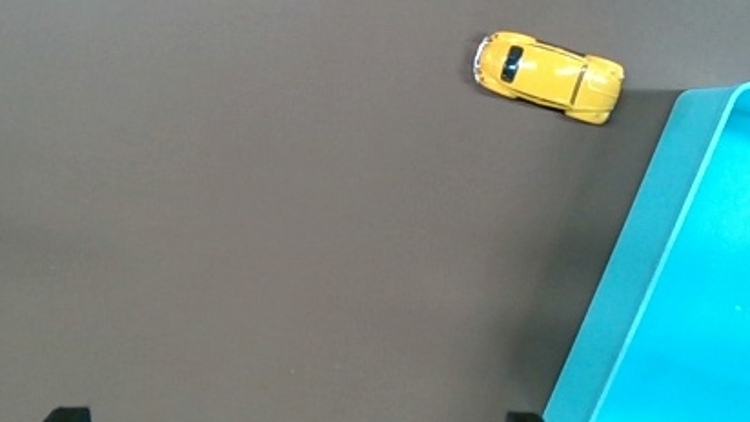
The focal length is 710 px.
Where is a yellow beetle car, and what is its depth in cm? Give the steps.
Location: (519, 68)
Endpoints: (475, 54), (618, 97)
Size in pixels = √((618 - 475)² + (97 - 54)²) = 149 px
Actual size ≈ 10.8 cm
Distance from the camera = focal length · actual size / size in pixels = 710 · 10.8 / 149 = 51.5 cm
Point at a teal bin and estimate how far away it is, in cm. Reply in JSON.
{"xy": [741, 391], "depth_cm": 56.8}
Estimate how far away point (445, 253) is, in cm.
56.4
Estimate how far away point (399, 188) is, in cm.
55.6
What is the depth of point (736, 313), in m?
0.558
